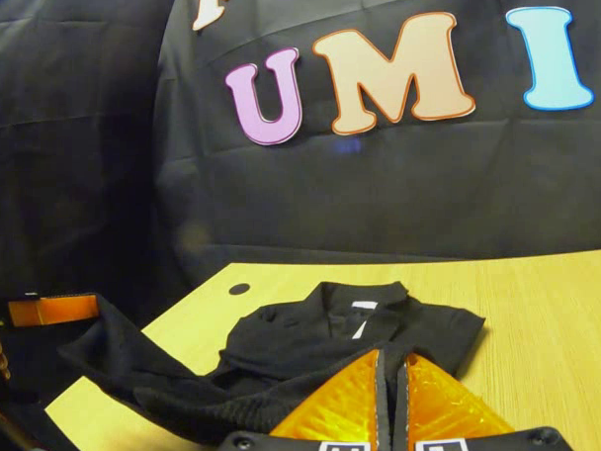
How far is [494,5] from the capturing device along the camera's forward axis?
1.621 feet

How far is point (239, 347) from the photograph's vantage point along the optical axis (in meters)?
0.496

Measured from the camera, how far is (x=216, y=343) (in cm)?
54.7

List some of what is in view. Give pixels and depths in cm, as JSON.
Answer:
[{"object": "wooden table", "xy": [596, 360], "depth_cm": 25.2}]

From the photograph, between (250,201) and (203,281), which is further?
(203,281)

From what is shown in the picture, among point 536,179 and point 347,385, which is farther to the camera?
point 536,179

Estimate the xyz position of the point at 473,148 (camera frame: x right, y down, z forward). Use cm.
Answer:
(39.0, -21.0, 65.7)

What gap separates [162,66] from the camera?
1.064 metres

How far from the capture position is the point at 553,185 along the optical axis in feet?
1.879

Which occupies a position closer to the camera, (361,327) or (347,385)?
(347,385)

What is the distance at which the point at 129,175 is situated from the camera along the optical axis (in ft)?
3.704

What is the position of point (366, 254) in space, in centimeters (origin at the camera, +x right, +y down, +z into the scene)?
(18.8, 9.3, 91.4)

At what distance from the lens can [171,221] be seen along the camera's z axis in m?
1.337

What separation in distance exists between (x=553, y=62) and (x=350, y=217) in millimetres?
701

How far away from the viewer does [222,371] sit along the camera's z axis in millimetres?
430

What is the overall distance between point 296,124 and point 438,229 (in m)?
0.508

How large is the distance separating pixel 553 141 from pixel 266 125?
2.515 feet

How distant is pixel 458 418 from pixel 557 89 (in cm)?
77.9
